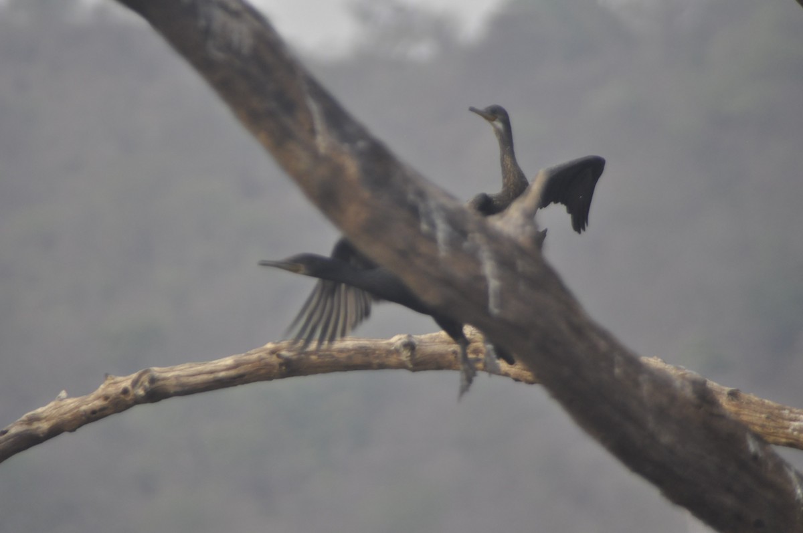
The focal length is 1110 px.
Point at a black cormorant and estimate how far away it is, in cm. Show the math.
Position in the image: (373, 287)
Edge pixels: (261, 261), (512, 362)
Apparent span = sqrt((512 - 261)^2 + (362 - 261)^2) = 271 px
True span: about 49.0 cm
Depth = focal length * true span / apparent span = 1110 * 49.0 / 271 = 200.7 cm
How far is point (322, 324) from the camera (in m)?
2.155
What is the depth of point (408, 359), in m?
2.255
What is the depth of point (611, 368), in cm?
153.6
